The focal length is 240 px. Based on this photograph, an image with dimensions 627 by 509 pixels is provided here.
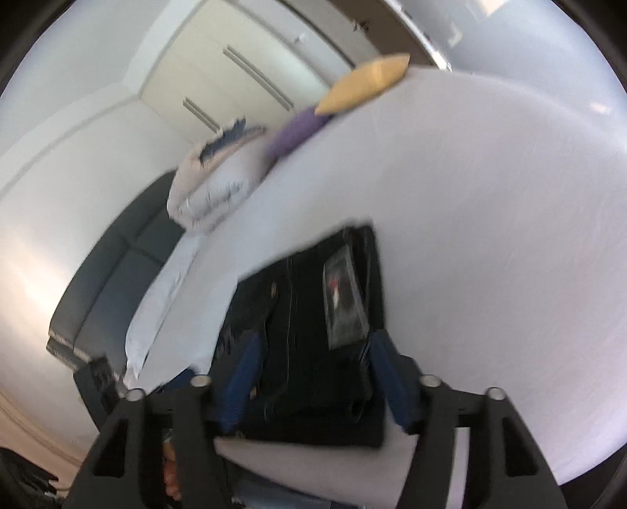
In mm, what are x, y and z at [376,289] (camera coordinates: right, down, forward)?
(56, 19, 204)

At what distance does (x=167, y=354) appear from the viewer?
1.967ft

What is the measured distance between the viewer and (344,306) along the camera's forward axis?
7.96 inches

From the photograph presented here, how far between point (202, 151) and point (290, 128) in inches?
19.12

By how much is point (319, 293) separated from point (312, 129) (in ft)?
3.316

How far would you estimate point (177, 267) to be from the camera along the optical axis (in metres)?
1.286

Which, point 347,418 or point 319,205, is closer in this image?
point 347,418

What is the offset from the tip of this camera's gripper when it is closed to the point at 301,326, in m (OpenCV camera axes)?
(-0.011, 0.020, 0.098)

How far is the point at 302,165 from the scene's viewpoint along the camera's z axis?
2.544 feet

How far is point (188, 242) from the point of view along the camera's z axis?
4.688 feet

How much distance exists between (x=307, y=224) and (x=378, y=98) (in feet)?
2.109

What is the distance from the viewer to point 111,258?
1.246 meters

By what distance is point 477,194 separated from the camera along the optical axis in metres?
0.195

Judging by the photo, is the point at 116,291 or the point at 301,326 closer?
the point at 301,326

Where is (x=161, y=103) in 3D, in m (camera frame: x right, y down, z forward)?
(-1.898, -2.078, 2.054)

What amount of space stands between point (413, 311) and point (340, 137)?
25.82 inches

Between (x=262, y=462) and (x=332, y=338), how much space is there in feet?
0.510

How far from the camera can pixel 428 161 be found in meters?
0.285

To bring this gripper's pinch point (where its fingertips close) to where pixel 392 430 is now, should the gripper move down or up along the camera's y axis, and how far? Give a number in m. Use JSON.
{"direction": "down", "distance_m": 0.080}

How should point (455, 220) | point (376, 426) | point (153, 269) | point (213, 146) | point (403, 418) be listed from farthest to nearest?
point (153, 269)
point (213, 146)
point (455, 220)
point (376, 426)
point (403, 418)

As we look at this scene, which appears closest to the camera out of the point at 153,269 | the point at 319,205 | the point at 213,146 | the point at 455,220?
the point at 455,220

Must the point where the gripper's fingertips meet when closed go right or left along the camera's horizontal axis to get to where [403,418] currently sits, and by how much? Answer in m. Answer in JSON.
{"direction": "right", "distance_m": 0.028}

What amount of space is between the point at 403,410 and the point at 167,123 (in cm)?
346.2

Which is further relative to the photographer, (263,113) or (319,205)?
(263,113)

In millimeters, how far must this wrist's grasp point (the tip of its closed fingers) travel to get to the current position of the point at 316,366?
78

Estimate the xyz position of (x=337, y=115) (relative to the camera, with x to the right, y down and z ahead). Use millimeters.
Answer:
(121, -705, 948)

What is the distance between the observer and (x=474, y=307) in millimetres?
147
